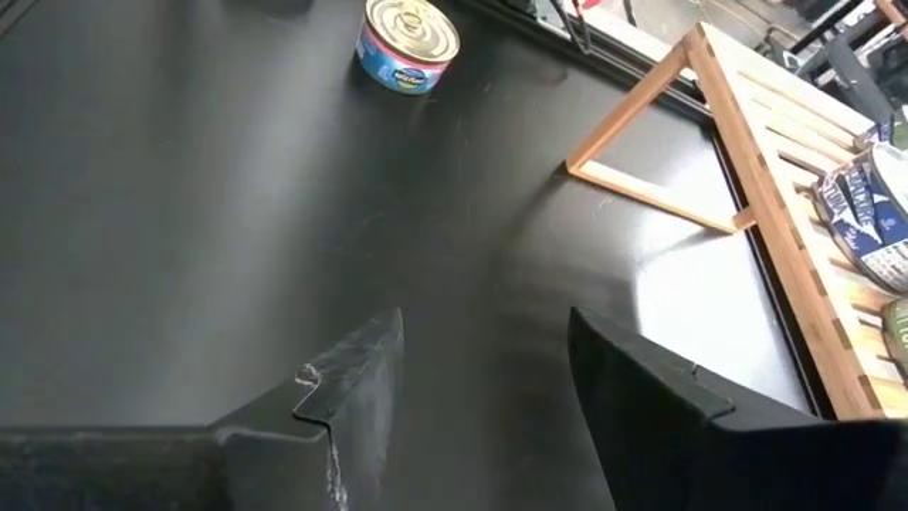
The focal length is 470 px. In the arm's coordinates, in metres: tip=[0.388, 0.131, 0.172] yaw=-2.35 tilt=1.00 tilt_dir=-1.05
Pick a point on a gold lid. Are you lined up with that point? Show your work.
Gold lid: pixel (414, 27)
Spot straight below the gripper: (338, 461)
Gap right in the picture ≈ 0.008 m
Gap up in the picture ≈ 0.337 m
Picture right, in the arm's axes = (cos(yaw), sin(yaw)) = (cos(-2.35), sin(-2.35)) = (-0.703, -0.711)
Picture up, in the arm's axes = (-sin(yaw), cos(yaw)) = (0.711, -0.703)
Move = gap right × picture right + gap up × picture up = 0.008 × (-0.703, -0.711) + 0.337 × (0.711, -0.703) = (0.234, -0.243) m
Goal = tip + move = (0.388, 0.131) + (0.234, -0.243) = (0.622, -0.112) m
Distance to move = √(0.234² + (-0.243)²) = 0.337 m
Lined up (within 0.02 m)? 0.337 ≥ 0.02, so no
